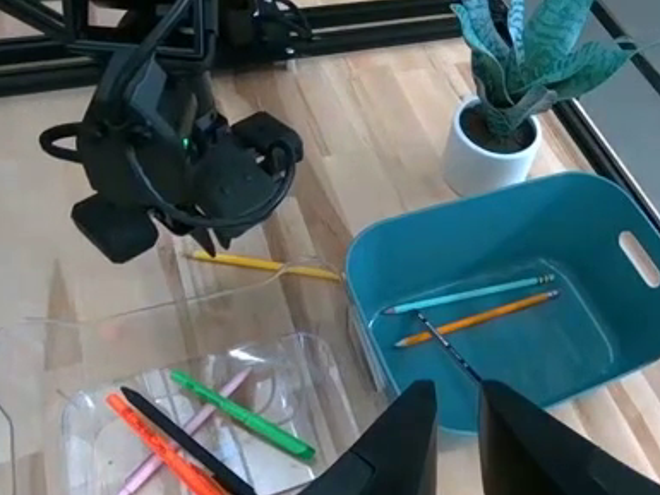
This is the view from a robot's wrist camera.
### Is the orange pencil at (198, 480) beyond where the jaws end up after a 50 cm advance along their pointing direction?
No

### Please say whether the orange pencil at (198, 480) lies to the right of the robot's hand.
No

### Relative to the claw's center line in the wrist camera, how far up or down is the orange pencil at (198, 480)?
23.0 cm down

